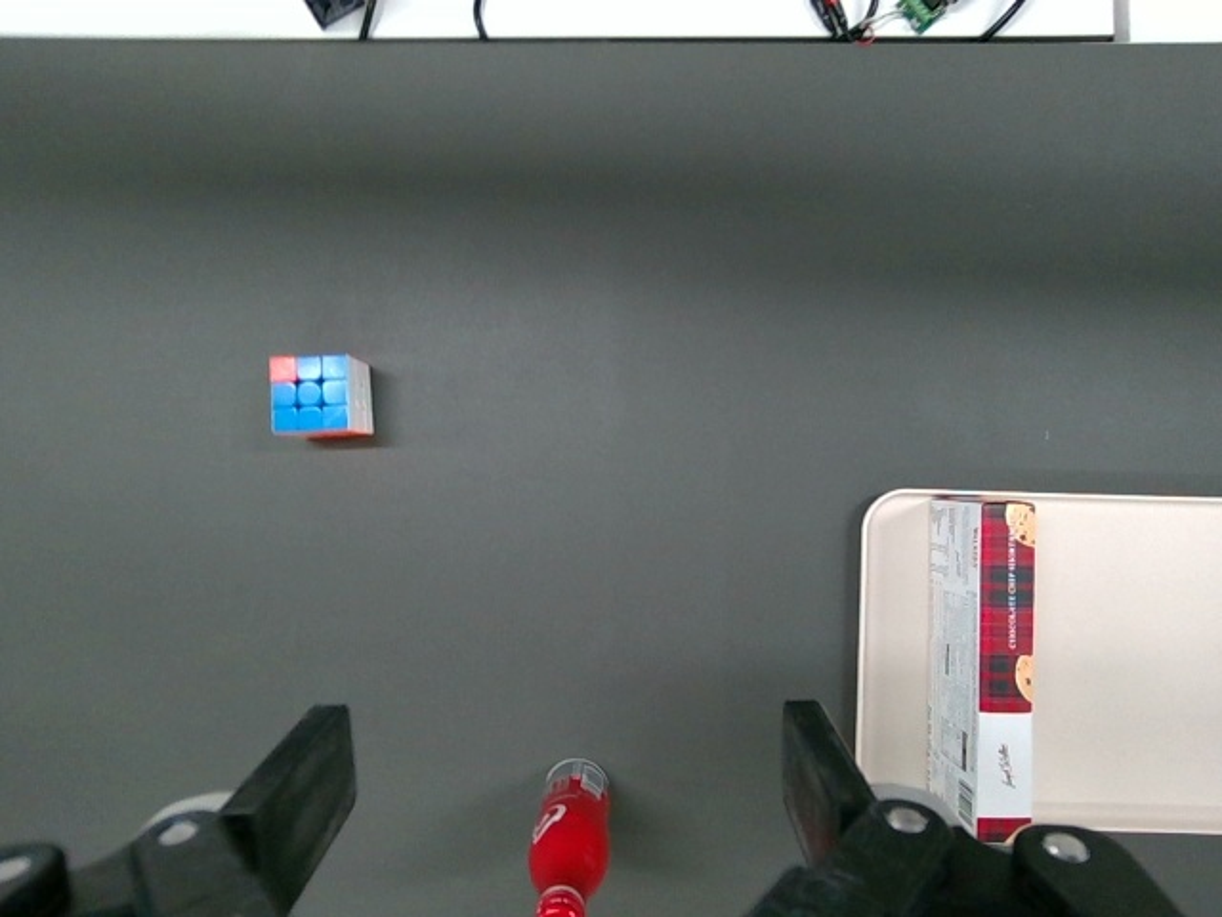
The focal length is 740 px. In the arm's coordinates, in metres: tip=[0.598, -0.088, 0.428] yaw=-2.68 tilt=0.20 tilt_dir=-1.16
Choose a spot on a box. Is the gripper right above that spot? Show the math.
Box: pixel (982, 543)
Going straight down, the gripper lands at: (594, 553)
Offset right in the image ≈ 0.264 m
Offset up in the image ≈ 0.008 m
Image right, in the arm's axes = (cos(yaw), sin(yaw)) = (cos(-2.68), sin(-2.68)) = (-0.895, -0.445)
Image up, in the arm's axes = (-sin(yaw), cos(yaw)) = (0.445, -0.895)
Move = offset right × image right + offset up × image up = 0.264 × (-0.895, -0.445) + 0.008 × (0.445, -0.895) = (-0.233, -0.125) m
New position = tip + move = (0.598, -0.088) + (-0.233, -0.125) = (0.365, -0.213) m
Distance to move = √((-0.233)² + (-0.125)²) = 0.264 m
Lined up (within 0.02 m)? 0.264 ≥ 0.02, so no
